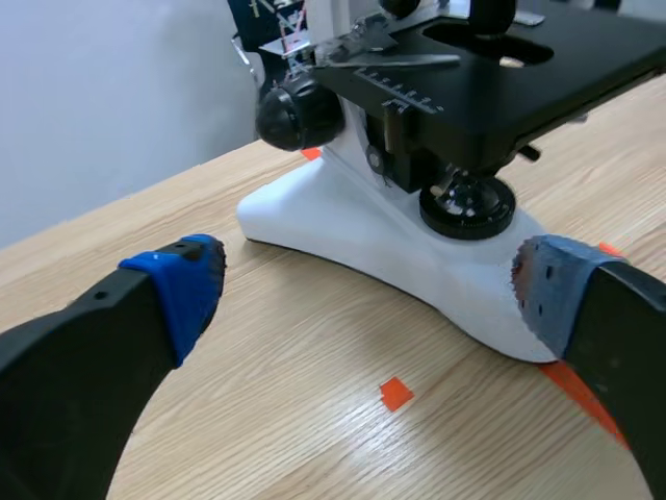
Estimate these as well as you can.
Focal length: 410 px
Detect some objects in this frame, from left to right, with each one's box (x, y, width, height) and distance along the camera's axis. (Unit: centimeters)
1. white microscope: [237, 0, 429, 362], 18.3 cm
2. orange tape piece: [380, 377, 34, 34], 27.9 cm
3. orange tape piece: [540, 362, 89, 86], 27.2 cm

